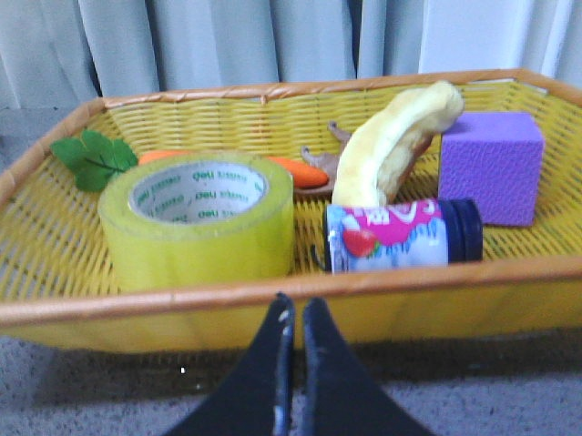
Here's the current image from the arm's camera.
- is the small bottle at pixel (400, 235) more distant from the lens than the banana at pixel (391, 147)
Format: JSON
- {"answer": false}
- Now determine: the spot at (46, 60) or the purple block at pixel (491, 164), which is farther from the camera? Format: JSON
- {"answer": "spot at (46, 60)"}
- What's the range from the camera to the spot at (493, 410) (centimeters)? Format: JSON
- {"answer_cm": 19.8}
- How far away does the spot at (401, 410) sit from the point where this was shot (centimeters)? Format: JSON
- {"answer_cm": 6.9}
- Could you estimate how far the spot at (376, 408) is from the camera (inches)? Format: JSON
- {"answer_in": 2.7}
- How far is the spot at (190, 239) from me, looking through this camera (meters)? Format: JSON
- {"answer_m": 0.217}
